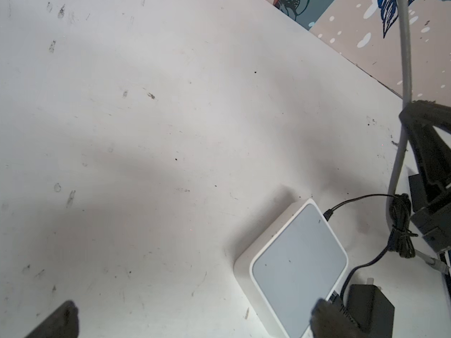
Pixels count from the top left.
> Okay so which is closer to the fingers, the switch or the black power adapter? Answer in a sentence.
From the fingertips, the nearer of the switch and the black power adapter is the switch.
